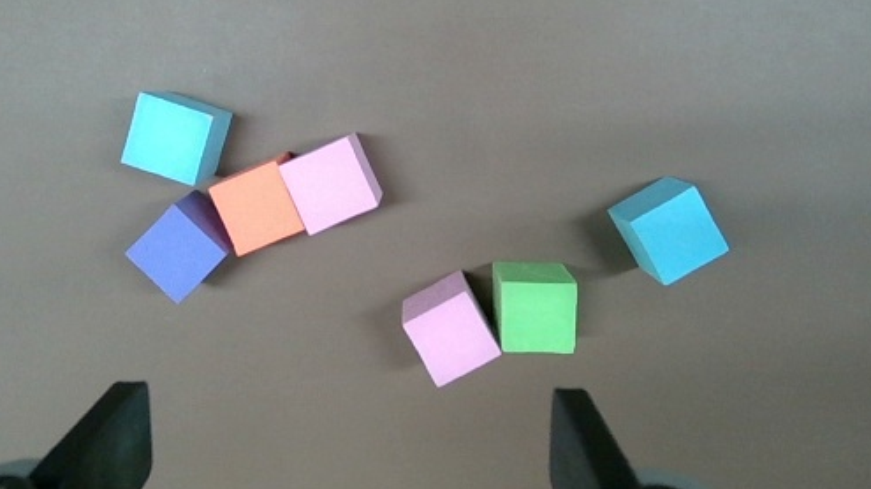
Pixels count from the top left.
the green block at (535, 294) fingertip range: 40.3 centimetres
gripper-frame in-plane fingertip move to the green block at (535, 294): right by 12.3 centimetres, down by 7.4 centimetres
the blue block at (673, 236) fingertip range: 44.3 centimetres
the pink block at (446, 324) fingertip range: 39.6 centimetres
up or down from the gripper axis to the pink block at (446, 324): down
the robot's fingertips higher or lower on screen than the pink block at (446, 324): lower
